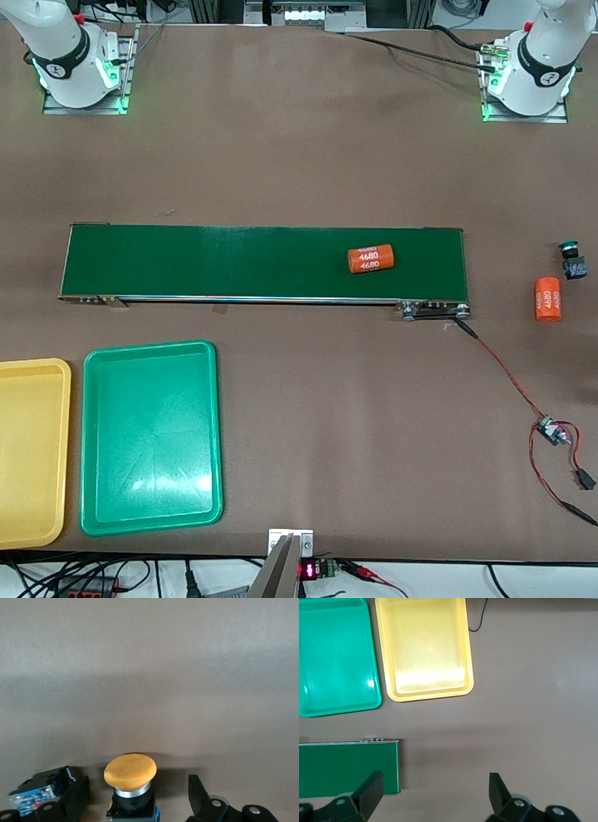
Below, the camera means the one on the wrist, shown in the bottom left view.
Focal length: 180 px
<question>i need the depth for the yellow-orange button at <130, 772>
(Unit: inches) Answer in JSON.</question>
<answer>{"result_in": 5.1}</answer>
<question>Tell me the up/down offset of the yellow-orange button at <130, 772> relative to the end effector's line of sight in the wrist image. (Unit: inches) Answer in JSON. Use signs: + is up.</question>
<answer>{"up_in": 0.9}</answer>
